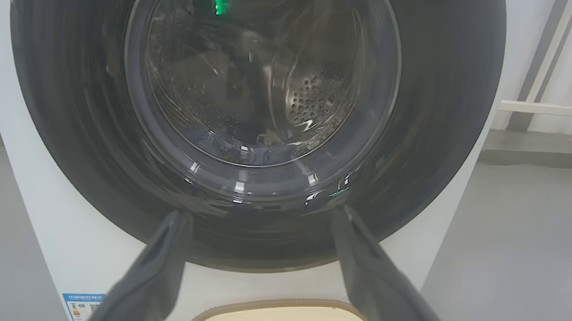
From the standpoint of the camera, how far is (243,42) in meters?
0.402

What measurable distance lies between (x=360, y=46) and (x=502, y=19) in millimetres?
141

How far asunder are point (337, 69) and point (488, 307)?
70.8cm

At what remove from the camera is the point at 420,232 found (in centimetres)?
50.0

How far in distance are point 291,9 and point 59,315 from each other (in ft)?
2.125

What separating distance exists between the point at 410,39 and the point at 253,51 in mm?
181

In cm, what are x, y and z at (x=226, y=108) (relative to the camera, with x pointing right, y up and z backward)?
(-7.9, 7.0, -43.6)

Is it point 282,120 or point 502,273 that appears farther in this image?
point 502,273

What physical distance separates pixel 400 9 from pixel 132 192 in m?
0.379

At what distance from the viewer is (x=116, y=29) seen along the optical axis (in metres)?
0.345

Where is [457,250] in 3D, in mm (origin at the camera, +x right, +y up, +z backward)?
(496, -262, -940)

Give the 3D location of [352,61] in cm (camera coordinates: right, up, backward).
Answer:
(8.1, 12.0, -40.6)

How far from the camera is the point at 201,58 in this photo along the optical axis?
1.324ft

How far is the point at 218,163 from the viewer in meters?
0.455

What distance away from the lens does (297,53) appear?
408 mm

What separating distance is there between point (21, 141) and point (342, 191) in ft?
1.310

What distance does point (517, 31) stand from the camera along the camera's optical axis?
0.375 metres

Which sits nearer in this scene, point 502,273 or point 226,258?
point 226,258

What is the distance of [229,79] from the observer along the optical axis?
42.0 centimetres

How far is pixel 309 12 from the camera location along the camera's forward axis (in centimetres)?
38.3

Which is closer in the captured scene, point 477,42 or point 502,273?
point 477,42
